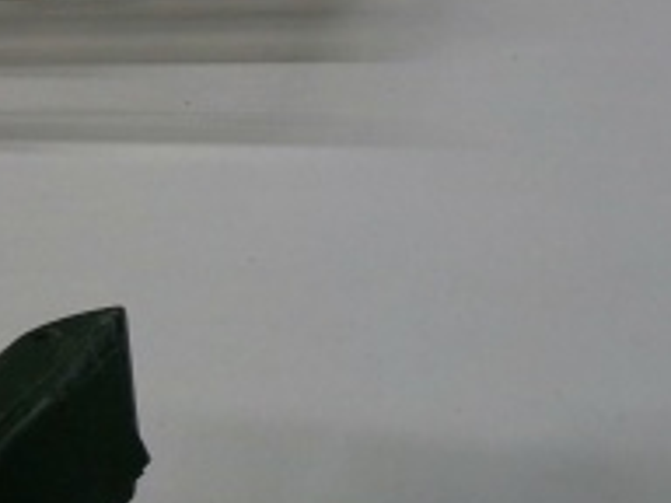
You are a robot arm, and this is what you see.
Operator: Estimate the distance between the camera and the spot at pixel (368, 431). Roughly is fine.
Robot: The photo places the spot at pixel (368, 431) at a depth of 0.15 metres.
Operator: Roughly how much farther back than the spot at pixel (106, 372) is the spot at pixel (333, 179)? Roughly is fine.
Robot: The range offset of the spot at pixel (333, 179) beyond the spot at pixel (106, 372) is 0.12 metres.
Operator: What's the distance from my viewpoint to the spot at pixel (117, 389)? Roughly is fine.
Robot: The spot at pixel (117, 389) is at a depth of 0.09 metres.
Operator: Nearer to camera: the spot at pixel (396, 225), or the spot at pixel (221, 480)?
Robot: Looking at the spot at pixel (396, 225) and the spot at pixel (221, 480), what sits nearer the lens is the spot at pixel (221, 480).
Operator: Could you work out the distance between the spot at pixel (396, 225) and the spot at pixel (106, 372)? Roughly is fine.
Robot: A string stretched from the spot at pixel (396, 225) to the spot at pixel (106, 372) would measure 0.12 metres.
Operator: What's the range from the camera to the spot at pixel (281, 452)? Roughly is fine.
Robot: The spot at pixel (281, 452) has a depth from the camera of 0.15 metres.
